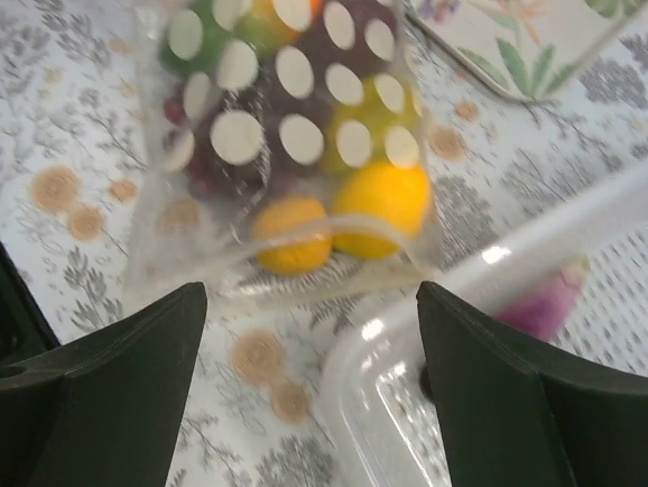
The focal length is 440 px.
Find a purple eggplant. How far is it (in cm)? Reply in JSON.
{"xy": [542, 310], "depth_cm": 34.0}
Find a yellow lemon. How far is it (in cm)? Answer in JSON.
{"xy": [387, 192], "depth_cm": 28.9}
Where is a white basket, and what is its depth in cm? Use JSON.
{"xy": [382, 422], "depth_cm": 32.3}
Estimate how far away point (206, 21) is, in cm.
26.9
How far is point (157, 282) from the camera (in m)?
0.343
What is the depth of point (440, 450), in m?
0.319
